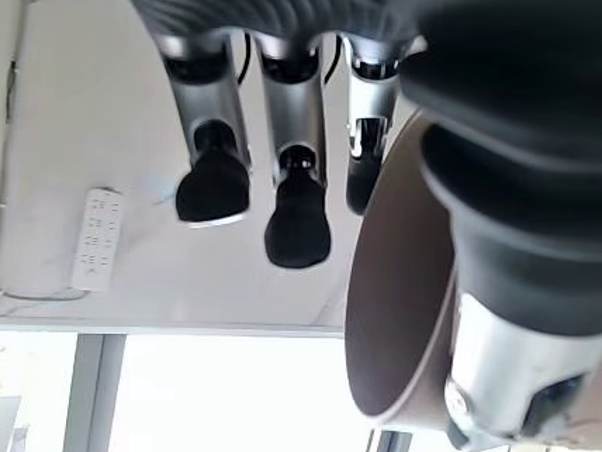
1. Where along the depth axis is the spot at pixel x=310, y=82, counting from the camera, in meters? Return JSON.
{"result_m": 0.124}
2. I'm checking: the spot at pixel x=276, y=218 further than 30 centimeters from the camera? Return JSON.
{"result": false}
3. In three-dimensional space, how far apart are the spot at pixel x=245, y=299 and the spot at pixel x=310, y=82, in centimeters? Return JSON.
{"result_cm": 101.5}
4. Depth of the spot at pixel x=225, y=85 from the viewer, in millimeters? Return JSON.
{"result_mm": 120}
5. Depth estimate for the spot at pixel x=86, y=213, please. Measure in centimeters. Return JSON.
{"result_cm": 94.2}
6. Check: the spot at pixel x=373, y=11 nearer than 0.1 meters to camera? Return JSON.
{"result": true}
